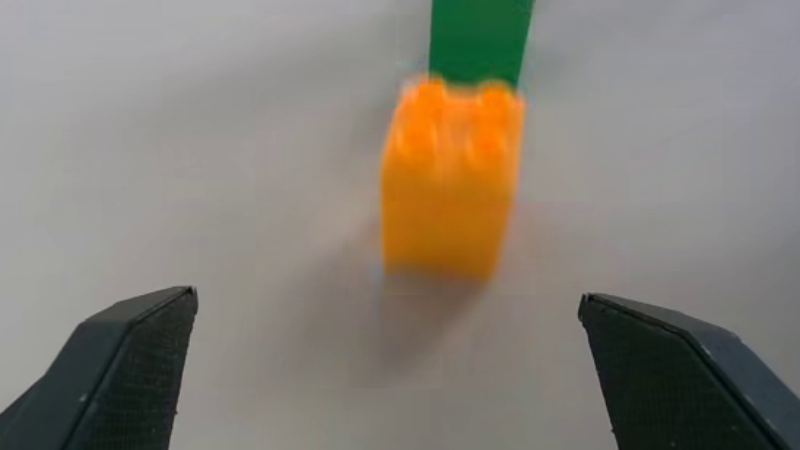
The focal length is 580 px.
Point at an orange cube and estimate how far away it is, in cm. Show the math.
Location: (451, 161)
Opposite edges: (381, 171), (518, 183)
Span in pixels = √((518 − 381)² + (183 − 171)²) = 138 px
Physical span ≈ 3.5 cm
Distance = focal length × physical span / span in pixels = 580 × 3.5 / 138 = 14.7 cm
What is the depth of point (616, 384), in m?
0.09
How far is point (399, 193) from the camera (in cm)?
15.6
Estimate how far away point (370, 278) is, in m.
0.17
